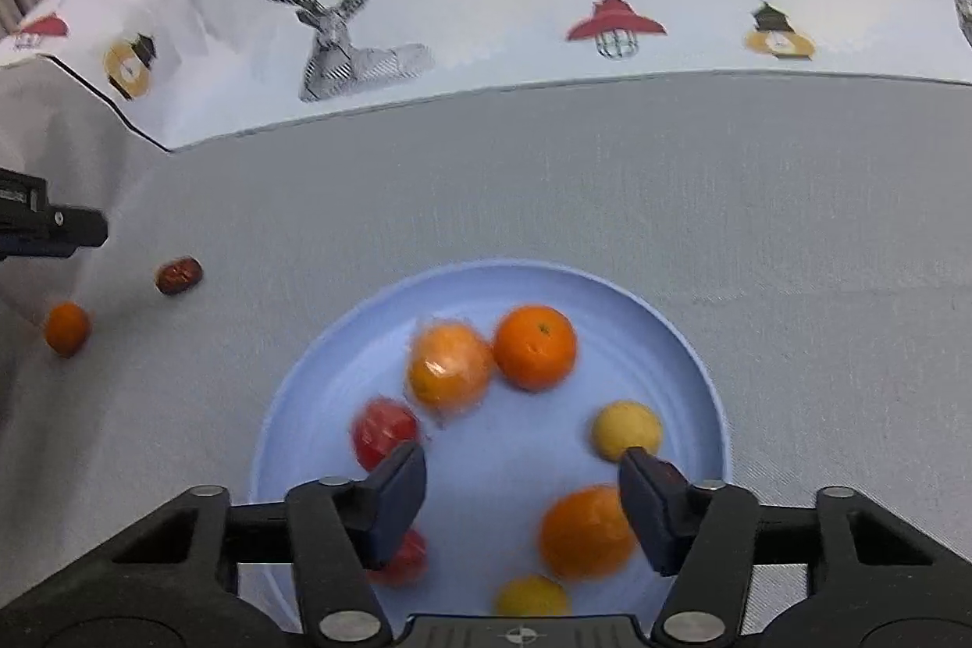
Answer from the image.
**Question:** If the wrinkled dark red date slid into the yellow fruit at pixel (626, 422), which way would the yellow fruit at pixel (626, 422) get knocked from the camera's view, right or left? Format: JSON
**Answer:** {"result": "right"}

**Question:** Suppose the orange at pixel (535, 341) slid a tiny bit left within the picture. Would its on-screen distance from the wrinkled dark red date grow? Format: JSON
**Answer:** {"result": "no"}

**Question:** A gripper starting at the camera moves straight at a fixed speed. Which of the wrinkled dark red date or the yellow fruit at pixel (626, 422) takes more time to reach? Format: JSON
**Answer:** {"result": "the wrinkled dark red date"}

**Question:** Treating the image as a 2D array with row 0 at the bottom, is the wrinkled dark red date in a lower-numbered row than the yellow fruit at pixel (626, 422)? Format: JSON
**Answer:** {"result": "no"}

